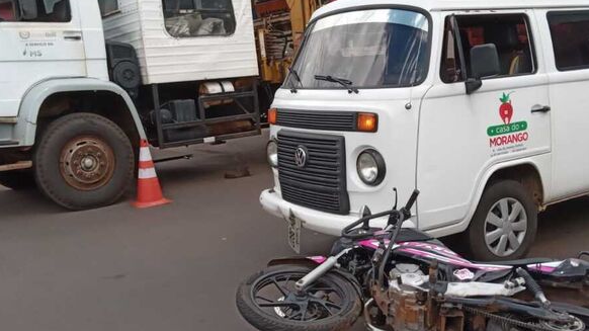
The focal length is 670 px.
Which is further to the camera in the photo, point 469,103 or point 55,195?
point 55,195

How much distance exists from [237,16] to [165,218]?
3224mm

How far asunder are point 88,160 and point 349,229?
5.08m

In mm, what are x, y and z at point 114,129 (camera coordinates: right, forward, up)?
(-2251, 8518, 453)

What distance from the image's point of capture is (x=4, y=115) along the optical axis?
7.76 meters

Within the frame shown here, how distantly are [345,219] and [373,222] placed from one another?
0.30m

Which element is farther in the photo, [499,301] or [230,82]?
[230,82]

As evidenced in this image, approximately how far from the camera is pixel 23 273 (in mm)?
5941

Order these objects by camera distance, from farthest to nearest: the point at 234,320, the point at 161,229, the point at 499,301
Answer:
the point at 161,229 → the point at 234,320 → the point at 499,301

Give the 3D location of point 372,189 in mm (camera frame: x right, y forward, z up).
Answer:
(539, 4585, -167)

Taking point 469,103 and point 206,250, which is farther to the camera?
point 206,250

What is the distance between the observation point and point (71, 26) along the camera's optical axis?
820 centimetres

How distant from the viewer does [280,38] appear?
33.7 ft

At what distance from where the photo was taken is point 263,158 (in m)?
11.7

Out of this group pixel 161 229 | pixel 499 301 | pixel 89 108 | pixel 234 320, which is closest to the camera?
pixel 499 301

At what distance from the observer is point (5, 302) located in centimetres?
524

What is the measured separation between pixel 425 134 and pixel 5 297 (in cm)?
352

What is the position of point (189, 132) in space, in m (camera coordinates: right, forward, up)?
(-1.43, 9.27, 0.45)

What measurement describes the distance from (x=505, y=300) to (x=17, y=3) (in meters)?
6.68

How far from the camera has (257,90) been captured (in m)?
10.0

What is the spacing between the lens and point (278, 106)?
537cm

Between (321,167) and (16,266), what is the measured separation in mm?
3164

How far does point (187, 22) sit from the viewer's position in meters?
9.07
